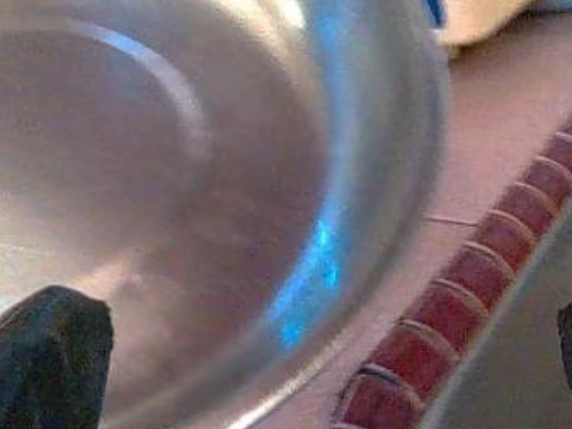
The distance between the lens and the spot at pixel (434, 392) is 175 mm.
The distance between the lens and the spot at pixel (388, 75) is 145 mm.
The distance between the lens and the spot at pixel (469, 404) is 186 mm.
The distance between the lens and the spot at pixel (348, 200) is 139 mm.
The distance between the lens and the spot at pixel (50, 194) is 151 mm.
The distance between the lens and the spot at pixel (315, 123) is 156 mm.
